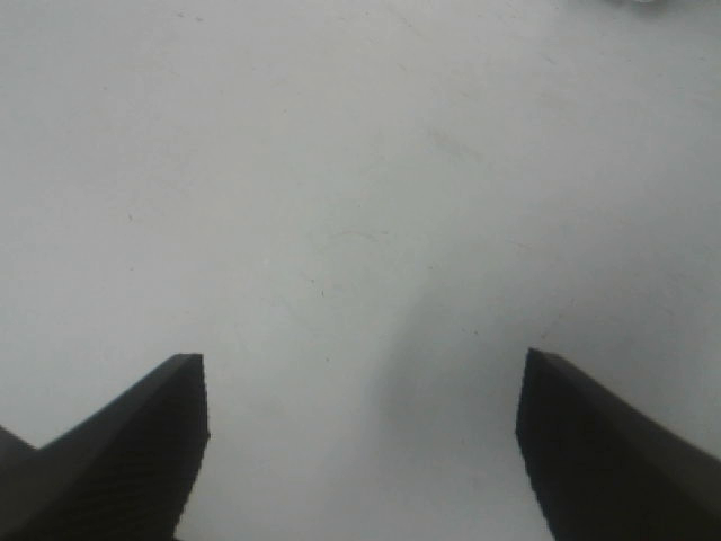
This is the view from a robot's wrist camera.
Operator: Need depth of pixel <429, 63> from the camera. (Unit: m) Number only.
Robot: 0.274
Operator: Could you estimate how far pixel <176, 23> is from the camera? (Unit: m) Number only.
Robot: 0.285
Operator: Depth to pixel <679, 268>, please. (Unit: m) Number only.
Robot: 0.256
Operator: From where this photo was taken, how far away is pixel <234, 195>? (Unit: m) Number only.
Robot: 0.273
Operator: distance from camera to pixel <158, 340>? (Unit: m) Number only.
Robot: 0.267
Operator: Is pixel <604, 513> nearer than 0.037 m to the camera or not? Return a boolean.
Robot: False
